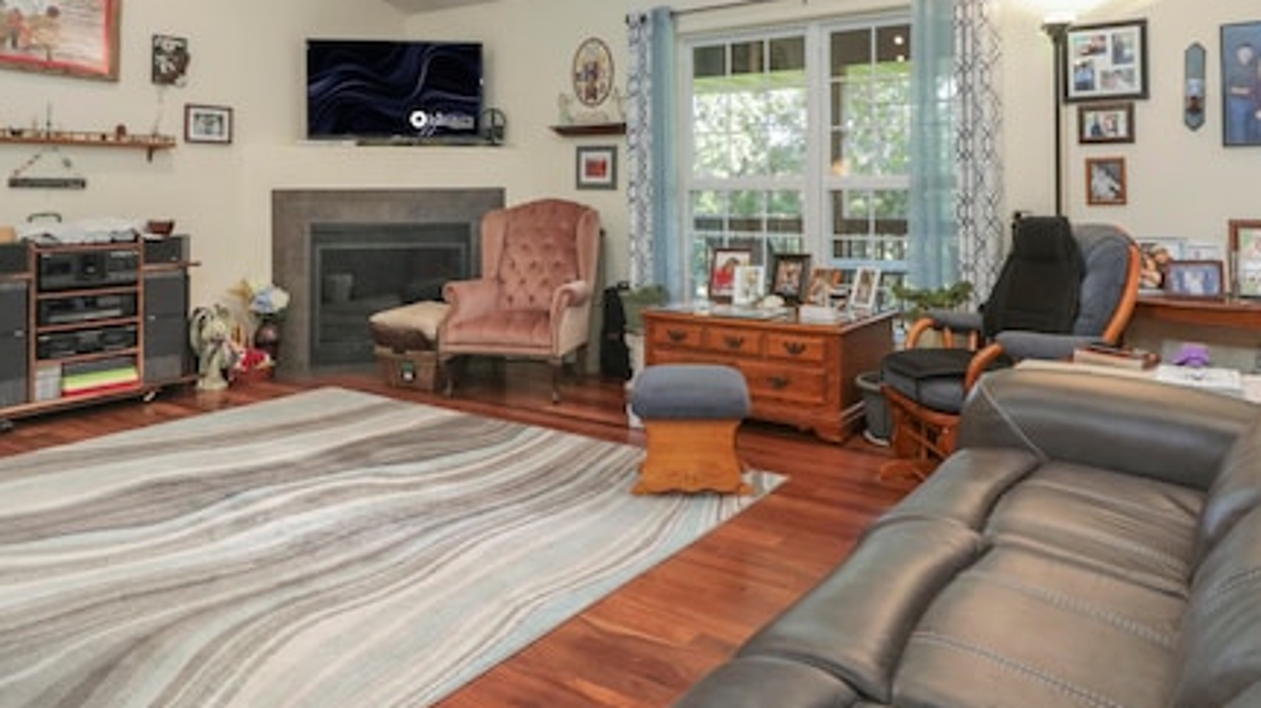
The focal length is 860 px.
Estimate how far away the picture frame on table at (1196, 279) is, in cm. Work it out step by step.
Edges: (1162, 277), (1224, 279)
Real size ≈ 25.9 cm
Apparent size = √((1224 − 1162)² + (279 − 277)²) = 62 px
Depth = focal length × real size ÷ apparent size = 860 × 25.9 ÷ 62 = 359.3 cm
